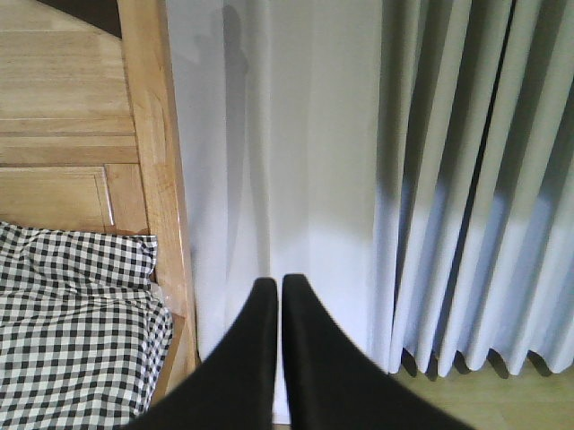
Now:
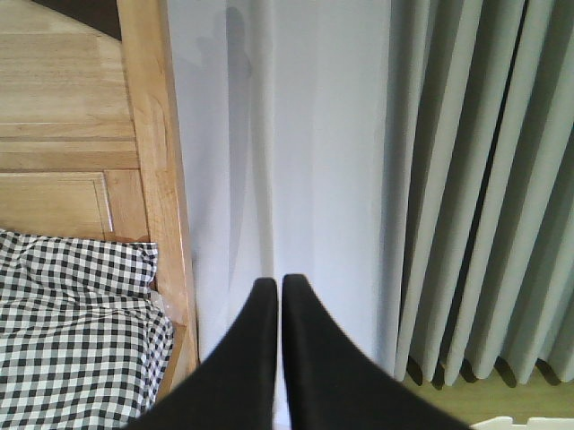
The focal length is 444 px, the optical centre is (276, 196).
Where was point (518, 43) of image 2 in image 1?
[507, 41]
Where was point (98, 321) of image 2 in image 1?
[99, 310]
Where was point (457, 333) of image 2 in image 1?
[450, 325]
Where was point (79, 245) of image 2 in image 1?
[80, 238]
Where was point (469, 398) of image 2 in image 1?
[462, 389]
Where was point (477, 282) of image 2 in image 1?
[469, 275]
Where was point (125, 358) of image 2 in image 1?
[126, 345]
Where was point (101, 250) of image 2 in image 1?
[102, 242]
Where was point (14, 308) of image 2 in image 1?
[18, 298]
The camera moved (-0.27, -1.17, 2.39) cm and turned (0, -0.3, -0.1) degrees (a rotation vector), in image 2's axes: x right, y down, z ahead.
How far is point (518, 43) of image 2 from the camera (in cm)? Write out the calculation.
Same point in image 1: (507, 41)
Lens distortion: small
Without the rotation = (507, 41) rotated by (0, 0.3, 0.1) degrees = (510, 41)
Parallax in x = 510 − 518 = -8 px, too small to triangulate
Estimated depth ≈ 89.2 cm
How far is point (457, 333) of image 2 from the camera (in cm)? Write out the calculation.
Same point in image 1: (450, 325)
Lens distortion: small
Without the rotation = (450, 325) rotated by (0, 0.3, 0.1) degrees = (452, 326)
Parallax in y = 326 − 333 = -7 px, too small to triangulate
Estimated depth ≈ 118.0 cm
